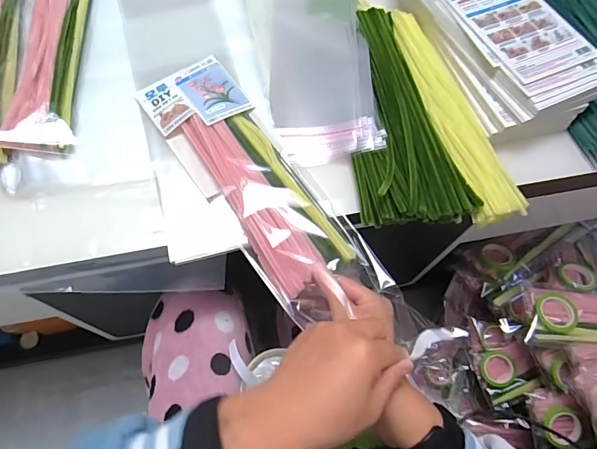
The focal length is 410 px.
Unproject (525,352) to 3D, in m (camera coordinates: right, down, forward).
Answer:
(0.401, 0.225, 0.769)

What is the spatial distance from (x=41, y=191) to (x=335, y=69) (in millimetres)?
374

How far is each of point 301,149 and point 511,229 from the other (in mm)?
528

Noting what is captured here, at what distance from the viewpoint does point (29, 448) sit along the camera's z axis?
849 mm

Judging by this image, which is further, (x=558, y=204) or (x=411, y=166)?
(x=558, y=204)

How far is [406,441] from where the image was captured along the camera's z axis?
1.070 ft

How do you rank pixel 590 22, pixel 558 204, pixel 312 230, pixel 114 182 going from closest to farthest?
pixel 312 230 < pixel 114 182 < pixel 590 22 < pixel 558 204

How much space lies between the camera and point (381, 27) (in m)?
0.535

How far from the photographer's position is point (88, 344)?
901 millimetres

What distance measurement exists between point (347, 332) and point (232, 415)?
0.293 ft

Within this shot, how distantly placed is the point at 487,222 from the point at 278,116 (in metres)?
0.261

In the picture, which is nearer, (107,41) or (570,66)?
(570,66)

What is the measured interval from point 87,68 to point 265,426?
0.474 m

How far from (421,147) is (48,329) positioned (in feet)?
2.626

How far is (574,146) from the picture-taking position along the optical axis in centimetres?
51.0

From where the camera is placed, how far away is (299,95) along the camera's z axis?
1.642 ft

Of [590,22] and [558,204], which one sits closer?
[590,22]

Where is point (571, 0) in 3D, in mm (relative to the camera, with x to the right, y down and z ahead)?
(389, -320, 597)

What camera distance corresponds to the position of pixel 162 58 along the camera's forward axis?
516 mm

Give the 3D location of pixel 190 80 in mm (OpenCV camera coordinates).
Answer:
(-132, -176, 483)

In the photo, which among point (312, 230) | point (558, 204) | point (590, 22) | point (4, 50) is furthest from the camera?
point (558, 204)

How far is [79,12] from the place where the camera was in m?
0.531

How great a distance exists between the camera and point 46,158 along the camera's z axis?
0.441 meters
